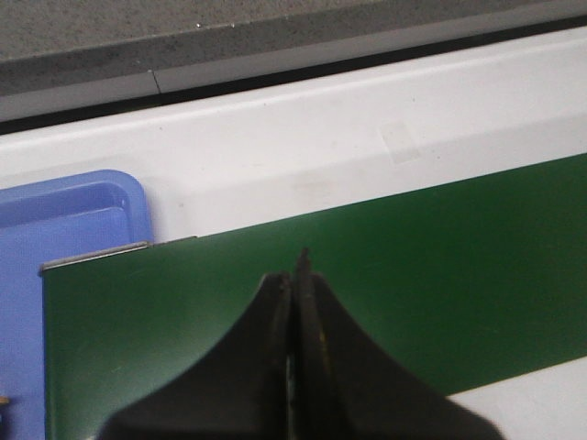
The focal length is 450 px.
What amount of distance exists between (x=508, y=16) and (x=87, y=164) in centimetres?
46.5

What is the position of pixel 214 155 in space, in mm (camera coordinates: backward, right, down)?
(-444, -79, -44)

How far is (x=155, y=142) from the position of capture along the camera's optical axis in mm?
448

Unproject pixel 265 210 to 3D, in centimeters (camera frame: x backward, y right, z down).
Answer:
(-41.7, -2.7, 1.0)

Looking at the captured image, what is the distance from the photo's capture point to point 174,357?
0.986 feet

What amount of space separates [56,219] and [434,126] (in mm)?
374

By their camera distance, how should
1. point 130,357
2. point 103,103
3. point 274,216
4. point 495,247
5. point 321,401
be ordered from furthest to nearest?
point 103,103 > point 274,216 > point 495,247 > point 130,357 > point 321,401

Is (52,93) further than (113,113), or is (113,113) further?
(113,113)

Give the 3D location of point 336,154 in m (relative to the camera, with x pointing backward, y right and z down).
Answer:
(-0.449, 0.042, -0.045)

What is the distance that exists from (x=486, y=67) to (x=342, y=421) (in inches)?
20.57

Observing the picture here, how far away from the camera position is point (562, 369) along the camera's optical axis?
14.61 inches

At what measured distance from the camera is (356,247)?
1.108 feet

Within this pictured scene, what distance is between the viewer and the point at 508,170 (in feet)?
1.211

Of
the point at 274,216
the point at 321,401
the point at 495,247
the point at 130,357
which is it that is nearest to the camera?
the point at 321,401

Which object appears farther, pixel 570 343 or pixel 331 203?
pixel 331 203

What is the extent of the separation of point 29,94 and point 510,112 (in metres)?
0.474

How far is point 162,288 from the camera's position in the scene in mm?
319

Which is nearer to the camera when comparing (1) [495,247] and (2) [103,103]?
(1) [495,247]

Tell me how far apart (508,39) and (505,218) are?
281 mm

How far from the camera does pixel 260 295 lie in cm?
10.4

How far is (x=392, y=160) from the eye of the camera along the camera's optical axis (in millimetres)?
447

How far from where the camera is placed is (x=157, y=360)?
11.80 inches

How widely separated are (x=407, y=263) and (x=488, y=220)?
75 mm
